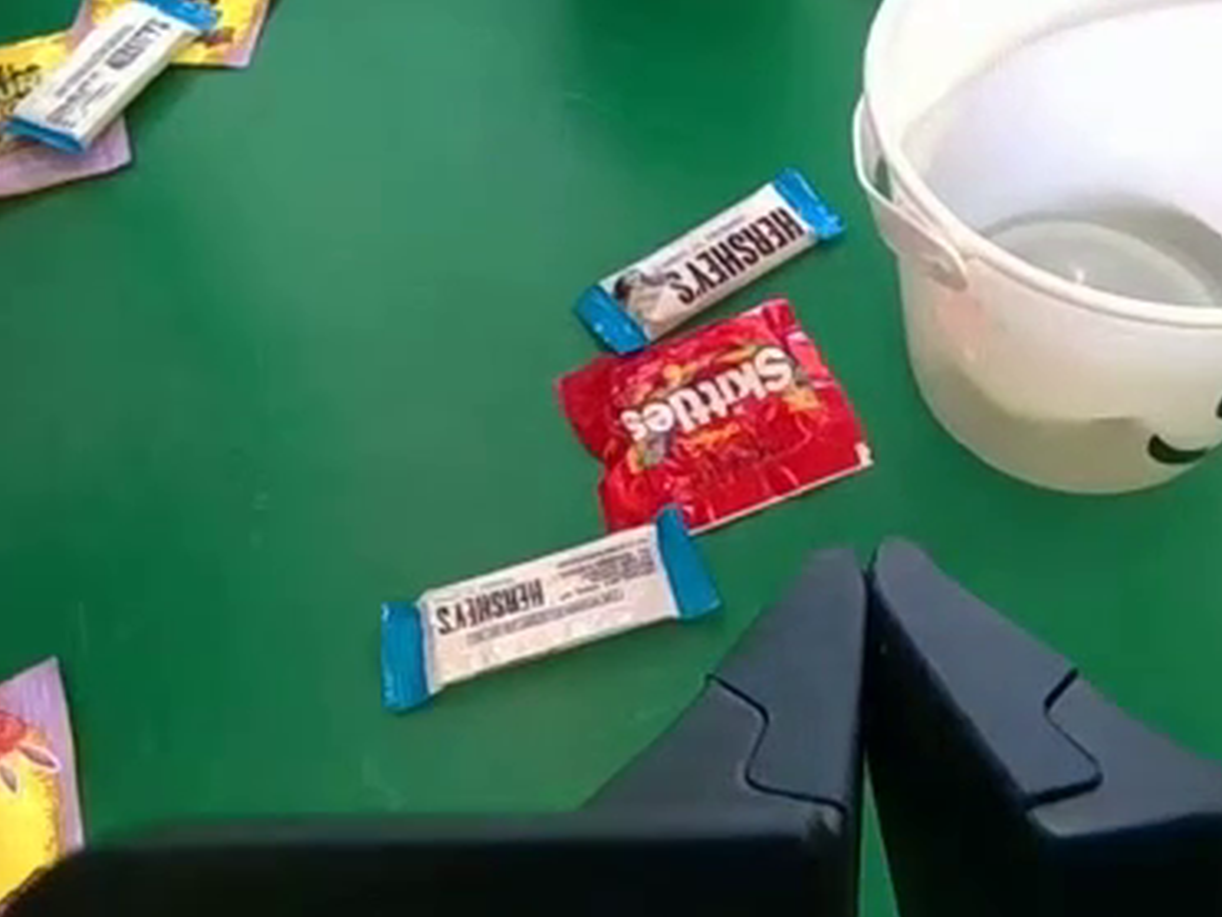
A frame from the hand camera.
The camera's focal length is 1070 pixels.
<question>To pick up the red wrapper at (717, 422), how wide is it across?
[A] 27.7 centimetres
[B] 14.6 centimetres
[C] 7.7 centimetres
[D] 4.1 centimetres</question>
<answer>[C] 7.7 centimetres</answer>
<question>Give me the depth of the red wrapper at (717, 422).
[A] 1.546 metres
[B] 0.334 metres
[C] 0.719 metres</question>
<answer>[B] 0.334 metres</answer>
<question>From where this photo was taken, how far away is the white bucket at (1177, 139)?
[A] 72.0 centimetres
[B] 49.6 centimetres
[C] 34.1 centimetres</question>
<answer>[C] 34.1 centimetres</answer>
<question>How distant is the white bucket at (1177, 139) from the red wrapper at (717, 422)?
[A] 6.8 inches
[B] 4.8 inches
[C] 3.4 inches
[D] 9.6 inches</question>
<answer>[A] 6.8 inches</answer>
